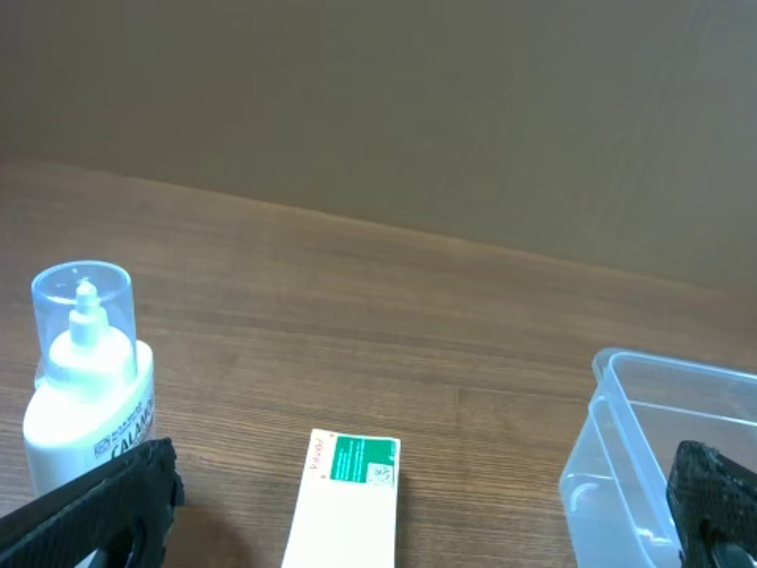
Which image direction, right or left, takes a centred tool away from the small bottle at x=87, y=420?
right

In a left-to-right mirrored copy of this picture, which half holds the small bottle at x=87, y=420: left or right?
right

